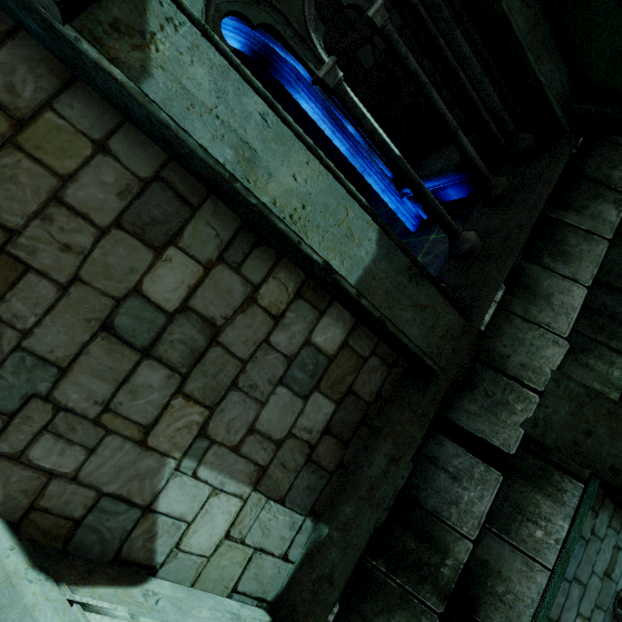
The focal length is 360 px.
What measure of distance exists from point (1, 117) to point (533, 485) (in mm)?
4677

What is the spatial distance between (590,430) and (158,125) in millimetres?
4186

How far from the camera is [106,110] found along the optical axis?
90.1 inches

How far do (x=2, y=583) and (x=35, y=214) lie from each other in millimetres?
2064

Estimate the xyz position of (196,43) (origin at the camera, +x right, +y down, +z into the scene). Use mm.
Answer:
(-682, -1589, 2111)

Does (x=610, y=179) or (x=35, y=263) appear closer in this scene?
(x=35, y=263)

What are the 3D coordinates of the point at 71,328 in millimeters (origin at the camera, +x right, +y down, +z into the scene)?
(-1526, 112, 2299)

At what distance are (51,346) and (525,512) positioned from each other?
3.85 metres

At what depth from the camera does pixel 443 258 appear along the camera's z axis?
592 centimetres

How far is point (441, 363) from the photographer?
327 centimetres

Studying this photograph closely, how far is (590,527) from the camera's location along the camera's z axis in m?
3.62

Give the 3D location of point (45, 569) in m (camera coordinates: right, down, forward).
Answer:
(-1.51, 1.46, 2.06)

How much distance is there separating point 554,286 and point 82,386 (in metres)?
4.25

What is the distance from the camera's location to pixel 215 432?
2786mm

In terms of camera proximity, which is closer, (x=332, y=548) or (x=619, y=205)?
(x=332, y=548)

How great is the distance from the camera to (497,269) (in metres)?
3.53

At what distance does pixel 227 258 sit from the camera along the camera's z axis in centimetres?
272

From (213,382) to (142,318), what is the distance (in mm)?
696

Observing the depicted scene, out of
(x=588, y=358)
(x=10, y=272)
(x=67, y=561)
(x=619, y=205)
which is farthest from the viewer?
(x=619, y=205)

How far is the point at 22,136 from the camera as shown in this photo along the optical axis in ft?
6.93

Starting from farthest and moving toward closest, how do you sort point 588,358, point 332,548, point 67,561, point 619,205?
point 619,205 > point 588,358 > point 332,548 > point 67,561

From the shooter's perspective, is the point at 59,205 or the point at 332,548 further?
the point at 332,548

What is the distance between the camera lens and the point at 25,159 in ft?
6.97
